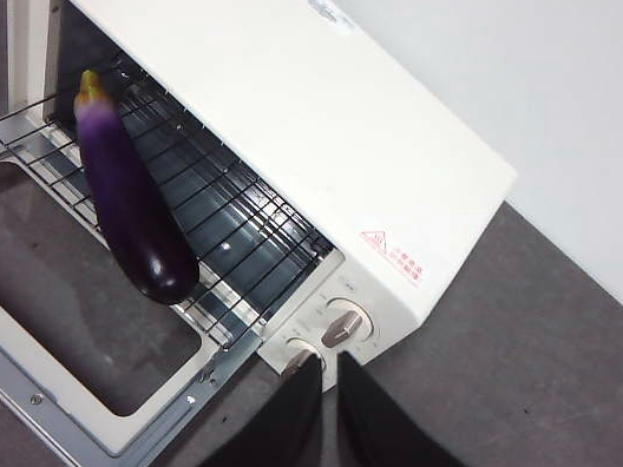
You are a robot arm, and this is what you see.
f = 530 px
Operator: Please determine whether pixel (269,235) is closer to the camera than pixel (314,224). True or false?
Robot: false
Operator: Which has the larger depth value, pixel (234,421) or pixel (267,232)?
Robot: pixel (267,232)
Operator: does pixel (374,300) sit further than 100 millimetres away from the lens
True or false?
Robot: true
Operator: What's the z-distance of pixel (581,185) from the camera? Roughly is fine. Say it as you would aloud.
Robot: six hundred eighty-six millimetres
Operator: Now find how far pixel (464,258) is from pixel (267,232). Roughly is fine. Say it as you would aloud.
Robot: two hundred twenty-nine millimetres
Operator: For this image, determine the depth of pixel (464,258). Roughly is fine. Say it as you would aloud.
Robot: three hundred seventy-two millimetres
